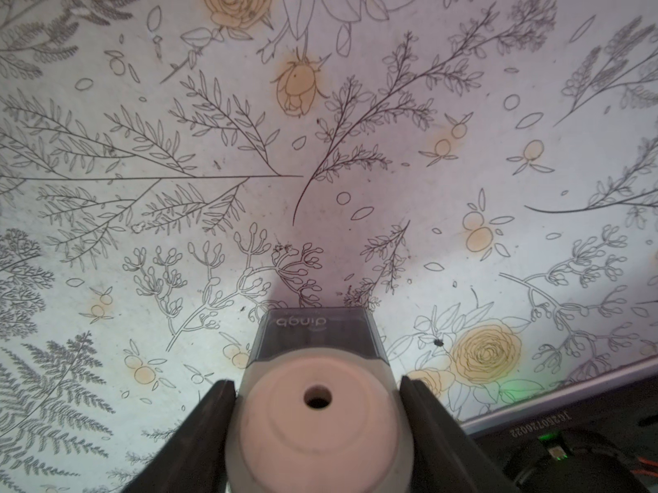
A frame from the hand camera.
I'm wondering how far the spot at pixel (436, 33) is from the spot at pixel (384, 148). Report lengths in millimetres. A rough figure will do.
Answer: Around 45 mm
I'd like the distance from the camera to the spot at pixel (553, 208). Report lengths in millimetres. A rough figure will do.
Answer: Around 138 mm
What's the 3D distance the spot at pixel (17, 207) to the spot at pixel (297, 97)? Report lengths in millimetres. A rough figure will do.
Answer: Around 140 mm
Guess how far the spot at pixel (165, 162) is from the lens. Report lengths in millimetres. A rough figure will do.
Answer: Around 120 mm
